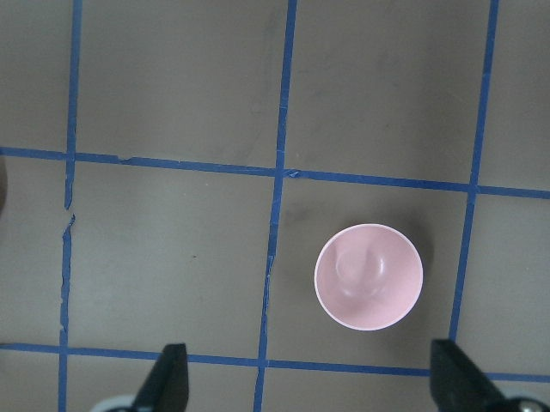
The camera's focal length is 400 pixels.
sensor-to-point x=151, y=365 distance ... 495 millimetres
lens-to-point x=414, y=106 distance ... 470 millimetres
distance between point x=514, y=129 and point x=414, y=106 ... 125 millimetres
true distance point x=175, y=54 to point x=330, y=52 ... 177 millimetres
